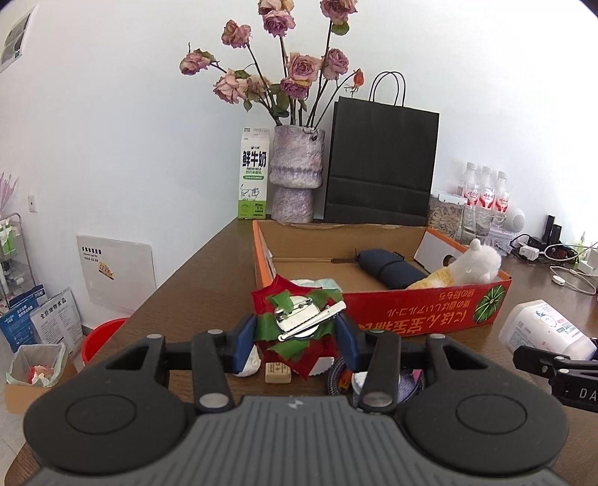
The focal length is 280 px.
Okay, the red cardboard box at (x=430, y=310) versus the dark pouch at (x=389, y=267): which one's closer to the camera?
Pretty sure it's the red cardboard box.
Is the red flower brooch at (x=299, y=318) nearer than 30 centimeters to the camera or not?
Yes.
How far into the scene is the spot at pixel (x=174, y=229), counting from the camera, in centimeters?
Approximately 85.3 centimeters.
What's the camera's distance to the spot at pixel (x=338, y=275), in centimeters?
The camera is 43.6 centimeters from the spot at pixel (x=338, y=275).
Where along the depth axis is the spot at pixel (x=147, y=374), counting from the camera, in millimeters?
I'd say 66 millimeters.
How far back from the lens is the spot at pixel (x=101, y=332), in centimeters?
It's 83.2 centimeters away.
